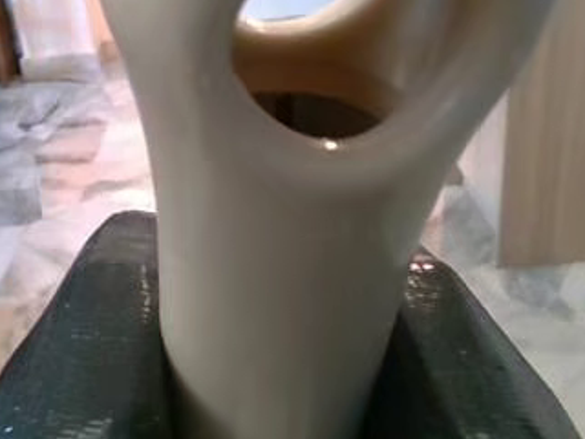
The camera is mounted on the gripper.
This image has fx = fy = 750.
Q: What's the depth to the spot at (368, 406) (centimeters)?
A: ~7.5 centimeters.
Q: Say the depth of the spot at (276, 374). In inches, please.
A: ~2.5 inches.
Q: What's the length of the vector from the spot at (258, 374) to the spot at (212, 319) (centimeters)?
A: ~0.6 centimeters.
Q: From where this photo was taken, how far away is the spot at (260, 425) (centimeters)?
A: ~6.6 centimeters.
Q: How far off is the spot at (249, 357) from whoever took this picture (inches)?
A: ~2.4 inches.
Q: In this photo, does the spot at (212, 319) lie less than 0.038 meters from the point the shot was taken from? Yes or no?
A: No.
